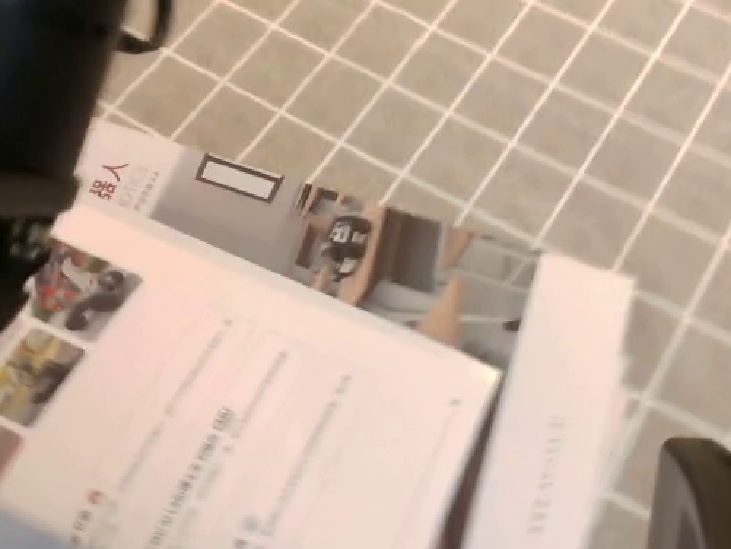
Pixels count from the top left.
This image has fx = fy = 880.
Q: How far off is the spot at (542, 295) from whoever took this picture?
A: Its depth is about 41.9 centimeters.
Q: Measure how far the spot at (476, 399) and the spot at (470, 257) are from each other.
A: Just about 7.6 centimeters.
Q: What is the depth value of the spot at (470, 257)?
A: Close to 43.0 centimeters.
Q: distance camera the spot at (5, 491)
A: Somewhere near 35.9 centimeters.
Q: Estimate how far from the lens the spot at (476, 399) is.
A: Approximately 38.8 centimeters.
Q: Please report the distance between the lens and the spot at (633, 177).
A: It's 46.1 centimeters away.
